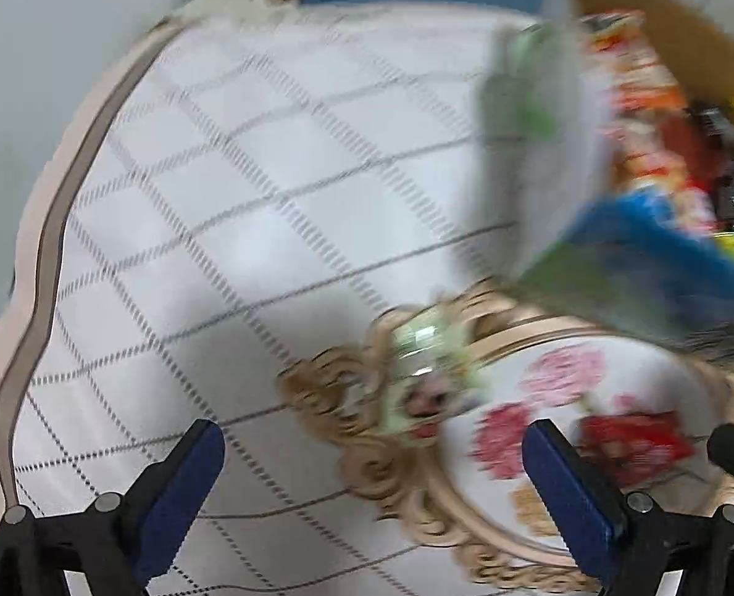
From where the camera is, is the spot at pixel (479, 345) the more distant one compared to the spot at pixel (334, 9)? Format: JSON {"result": false}
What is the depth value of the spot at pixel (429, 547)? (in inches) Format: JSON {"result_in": 7.5}
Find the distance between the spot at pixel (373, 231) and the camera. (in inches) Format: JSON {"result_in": 8.2}
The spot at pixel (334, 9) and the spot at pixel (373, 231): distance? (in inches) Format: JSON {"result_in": 8.9}
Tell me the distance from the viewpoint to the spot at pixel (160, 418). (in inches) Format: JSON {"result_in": 7.6}
